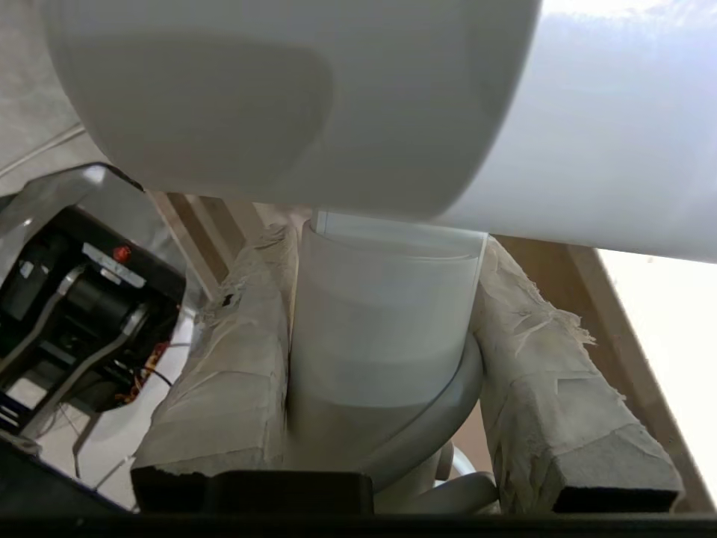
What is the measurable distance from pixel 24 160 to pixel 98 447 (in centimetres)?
65.4

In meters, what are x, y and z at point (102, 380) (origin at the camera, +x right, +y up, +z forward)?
(-0.537, -0.234, 0.987)

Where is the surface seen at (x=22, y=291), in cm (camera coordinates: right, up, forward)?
(-63.8, -4.2, 88.5)

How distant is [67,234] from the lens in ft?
2.814

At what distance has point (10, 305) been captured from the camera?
884 millimetres

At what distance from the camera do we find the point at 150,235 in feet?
2.828

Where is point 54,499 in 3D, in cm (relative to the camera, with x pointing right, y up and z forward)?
(-25.5, -19.2, 39.1)

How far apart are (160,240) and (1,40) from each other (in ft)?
2.097

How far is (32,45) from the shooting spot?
3.351 ft

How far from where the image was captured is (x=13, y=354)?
890 millimetres

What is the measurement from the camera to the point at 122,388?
3.037 ft

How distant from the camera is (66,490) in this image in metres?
0.394

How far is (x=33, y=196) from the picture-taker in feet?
2.726

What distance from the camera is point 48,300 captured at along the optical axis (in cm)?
89.9

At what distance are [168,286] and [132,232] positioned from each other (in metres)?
0.117

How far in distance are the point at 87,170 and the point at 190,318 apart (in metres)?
0.318

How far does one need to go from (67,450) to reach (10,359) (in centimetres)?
29.1

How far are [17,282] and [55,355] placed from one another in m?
0.156
